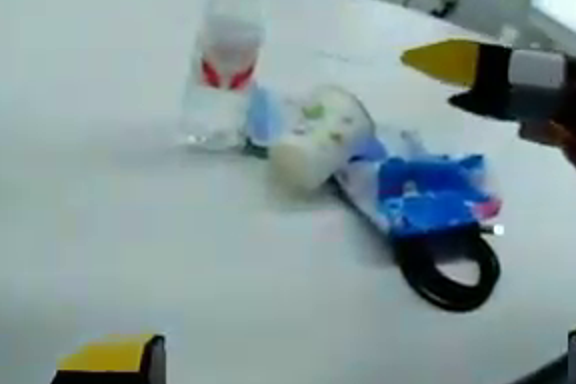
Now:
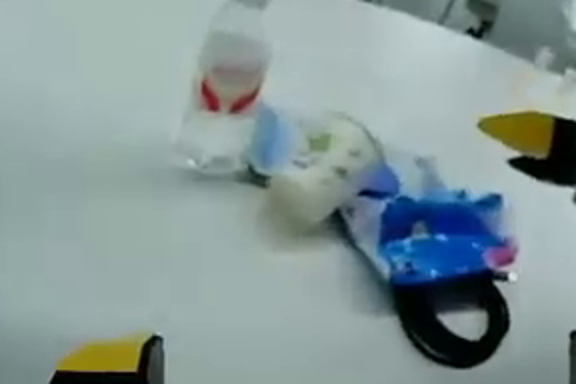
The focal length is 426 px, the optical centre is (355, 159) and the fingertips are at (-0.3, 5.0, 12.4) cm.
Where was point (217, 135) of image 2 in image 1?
[217, 111]
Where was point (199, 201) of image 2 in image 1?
[200, 174]
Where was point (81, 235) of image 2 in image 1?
[89, 213]
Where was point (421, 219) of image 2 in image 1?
[410, 178]
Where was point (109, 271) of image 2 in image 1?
[119, 244]
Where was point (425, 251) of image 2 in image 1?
[417, 206]
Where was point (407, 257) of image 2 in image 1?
[402, 212]
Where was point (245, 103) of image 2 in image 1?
[241, 79]
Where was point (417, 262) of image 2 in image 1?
[412, 216]
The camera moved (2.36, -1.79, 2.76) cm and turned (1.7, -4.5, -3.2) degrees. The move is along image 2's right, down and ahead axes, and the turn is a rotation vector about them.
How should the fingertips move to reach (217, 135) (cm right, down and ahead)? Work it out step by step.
In image 1: (217, 111)
Lens distortion: small
Without the rotation = (217, 111) rotated by (-1.7, 4.5, 3.2) degrees = (256, 118)
Disparity in x = 256 − 217 = 39 px
Pixels from centre = 256 − 355 = -99 px
Depth = (focal length × move right − pixels from centre × move ahead) / disparity = (426 × 2.36 − (-99) × 2.76) / 39 = (1005.36 − (-273.24)) / 39 = 1278.6 / 39 = 32.8 cm
Right of the camera ≈ -11.1 cm
Down from the camera ≈ -2.0 cm
Offset = (right, down, depth) − fingertips = (-11.1, -2.0, 32.8) − (-0.3, 5.0, 12.4) = (-10.8, -7.0, 20.4) cm
Would the fingertips close on that exact spot? no
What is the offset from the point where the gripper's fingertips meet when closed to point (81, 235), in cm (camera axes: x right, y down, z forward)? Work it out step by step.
In image 1: (89, 213)
Lens distortion: too large to triangulate
Depth by eye ≈ 25.2 cm
Right of the camera ≈ -19.4 cm
Down from the camera ≈ 5.3 cm
Offset = (right, down, depth) − fingertips = (-19.4, 5.3, 25.2) − (-0.3, 5.0, 12.4) = (-19.1, 0.3, 12.8) cm
Would the fingertips close on that exact spot? no
